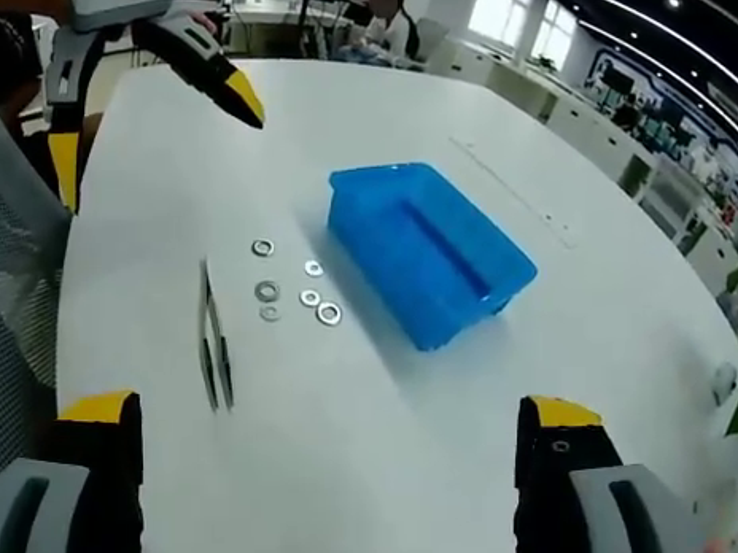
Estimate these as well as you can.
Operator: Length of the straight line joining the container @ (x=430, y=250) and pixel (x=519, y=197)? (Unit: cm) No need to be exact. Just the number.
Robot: 25
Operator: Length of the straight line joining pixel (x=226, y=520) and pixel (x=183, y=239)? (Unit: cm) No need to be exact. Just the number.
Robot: 22
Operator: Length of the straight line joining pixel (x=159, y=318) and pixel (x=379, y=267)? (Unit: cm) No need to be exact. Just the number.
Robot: 17
